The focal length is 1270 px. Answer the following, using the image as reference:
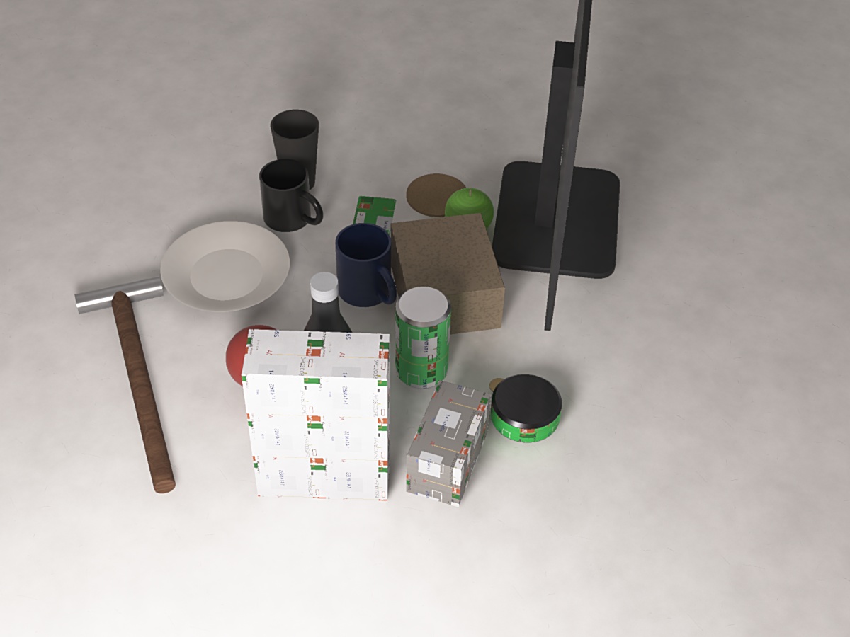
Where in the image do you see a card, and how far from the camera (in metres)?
(375, 211), 1.793 metres

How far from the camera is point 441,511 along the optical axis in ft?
4.773

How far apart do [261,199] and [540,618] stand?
71.3 cm

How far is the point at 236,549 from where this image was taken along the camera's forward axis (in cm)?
141.5

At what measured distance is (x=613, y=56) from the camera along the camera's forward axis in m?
2.054

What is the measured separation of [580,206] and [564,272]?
134 mm

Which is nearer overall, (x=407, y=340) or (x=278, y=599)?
(x=278, y=599)

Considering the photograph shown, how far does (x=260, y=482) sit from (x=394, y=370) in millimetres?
246

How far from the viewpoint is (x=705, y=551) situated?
1425 millimetres

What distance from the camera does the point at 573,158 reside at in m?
1.328

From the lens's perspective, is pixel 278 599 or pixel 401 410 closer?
pixel 278 599

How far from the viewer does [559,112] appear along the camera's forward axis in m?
1.618

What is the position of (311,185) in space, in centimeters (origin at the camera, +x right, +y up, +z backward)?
(-16.3, 19.0, -181.8)

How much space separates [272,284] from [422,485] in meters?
0.381

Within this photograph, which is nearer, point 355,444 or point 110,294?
point 355,444

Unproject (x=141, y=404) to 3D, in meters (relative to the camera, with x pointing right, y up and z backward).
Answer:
(-0.340, -0.103, -1.520)

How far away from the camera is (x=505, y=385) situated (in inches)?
60.55

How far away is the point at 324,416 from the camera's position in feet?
4.427

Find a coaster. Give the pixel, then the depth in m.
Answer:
(432, 193), 1.816 m
